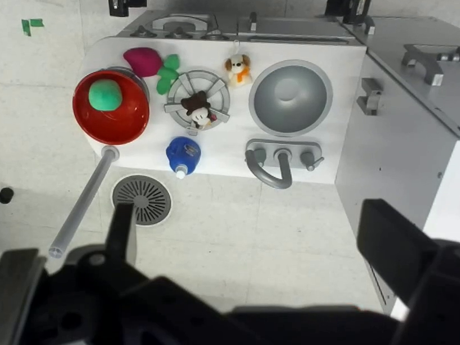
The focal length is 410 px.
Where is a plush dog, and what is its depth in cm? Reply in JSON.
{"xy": [238, 71], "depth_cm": 80.8}
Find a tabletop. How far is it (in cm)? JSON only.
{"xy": [225, 152], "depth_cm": 93.1}
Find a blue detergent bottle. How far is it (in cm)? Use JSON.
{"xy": [183, 152], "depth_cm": 88.5}
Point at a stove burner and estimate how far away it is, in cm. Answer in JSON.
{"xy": [217, 88], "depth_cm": 84.5}
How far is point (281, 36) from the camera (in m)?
0.825
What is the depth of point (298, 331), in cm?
8.9
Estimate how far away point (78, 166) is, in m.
1.592
